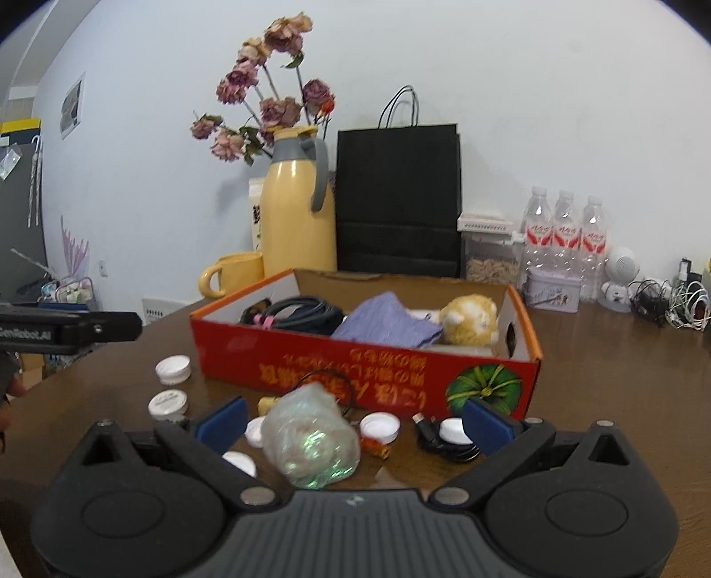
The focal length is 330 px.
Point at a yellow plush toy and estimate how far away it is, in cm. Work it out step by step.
Location: (471, 317)
Opposite edges: (467, 347), (469, 295)
Span in the image = √((469 - 467)² + (347 - 295)²) = 52 px
Physical span ≈ 5.0 cm
Distance from the camera = focal length · physical span / span in the image = 330 · 5.0 / 52 = 31.7 cm
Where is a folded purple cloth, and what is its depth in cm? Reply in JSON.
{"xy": [387, 319], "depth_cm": 32.4}
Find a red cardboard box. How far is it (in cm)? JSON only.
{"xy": [369, 378], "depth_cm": 26.3}
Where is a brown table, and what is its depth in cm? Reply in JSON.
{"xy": [622, 378], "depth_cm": 30.3}
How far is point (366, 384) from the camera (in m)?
0.267
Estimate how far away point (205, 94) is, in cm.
78.2
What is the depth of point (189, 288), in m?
1.060
